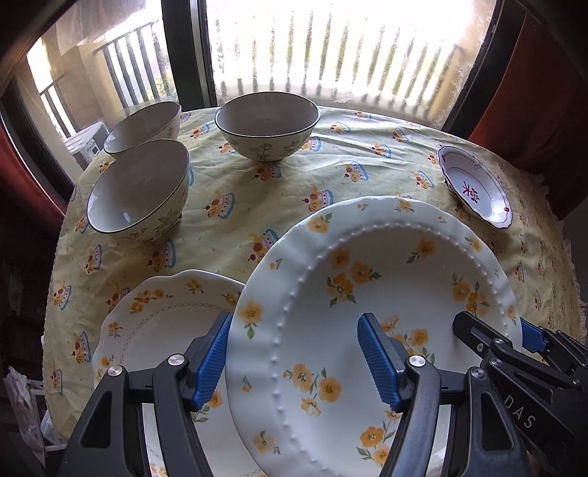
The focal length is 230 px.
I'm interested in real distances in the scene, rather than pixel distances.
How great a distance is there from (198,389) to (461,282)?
6.78 inches

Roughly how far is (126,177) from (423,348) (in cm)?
33.0

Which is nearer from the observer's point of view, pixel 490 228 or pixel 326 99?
pixel 490 228

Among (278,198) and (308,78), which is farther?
(308,78)

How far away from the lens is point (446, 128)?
52.1 centimetres

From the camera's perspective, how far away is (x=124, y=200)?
0.648 feet

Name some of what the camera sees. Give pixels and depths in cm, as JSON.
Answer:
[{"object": "yellow patterned tablecloth", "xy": [239, 206], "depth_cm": 24.5}, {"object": "small red-patterned dish", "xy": [474, 187], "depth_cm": 29.8}]

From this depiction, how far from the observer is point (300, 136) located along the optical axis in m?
0.217

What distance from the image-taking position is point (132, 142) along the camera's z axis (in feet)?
0.799

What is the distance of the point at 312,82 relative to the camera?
1.516 metres

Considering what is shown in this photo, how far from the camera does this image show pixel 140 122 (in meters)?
0.244

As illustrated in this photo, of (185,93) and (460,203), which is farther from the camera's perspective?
(185,93)

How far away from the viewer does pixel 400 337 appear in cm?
13.3

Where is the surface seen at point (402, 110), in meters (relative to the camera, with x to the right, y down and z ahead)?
(1.028, -1.421, 1.680)

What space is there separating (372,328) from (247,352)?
5.9 cm

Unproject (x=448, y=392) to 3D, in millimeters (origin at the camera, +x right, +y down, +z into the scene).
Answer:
(57, 51, 58)

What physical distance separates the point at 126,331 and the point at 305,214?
0.222 meters

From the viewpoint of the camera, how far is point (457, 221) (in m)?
0.137
